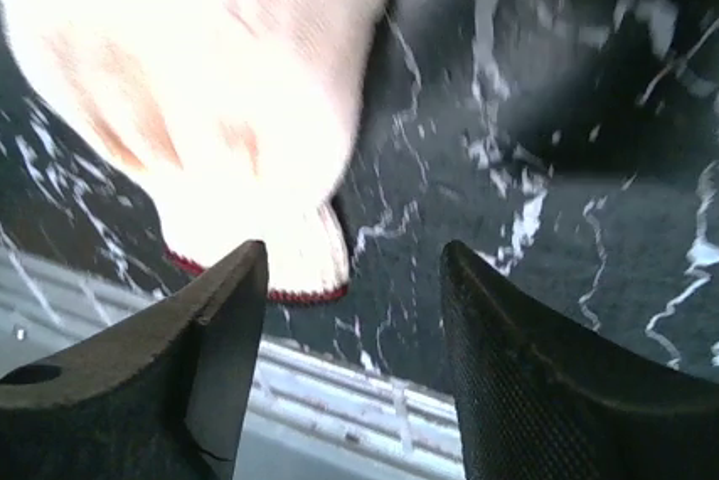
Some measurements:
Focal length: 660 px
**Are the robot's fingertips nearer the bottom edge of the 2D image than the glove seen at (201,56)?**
Yes.

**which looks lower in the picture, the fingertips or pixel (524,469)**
Pixel (524,469) is lower in the picture.

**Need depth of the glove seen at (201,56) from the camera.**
It's about 16.0 centimetres away.

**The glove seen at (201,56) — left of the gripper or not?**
Yes.

